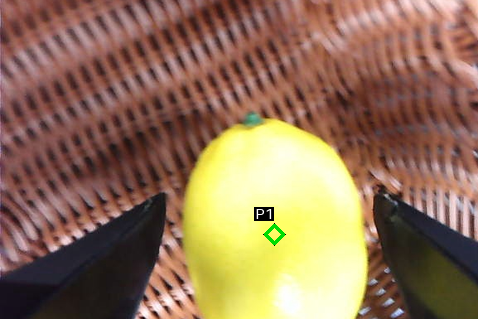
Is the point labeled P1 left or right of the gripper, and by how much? 0.1 cm to the right
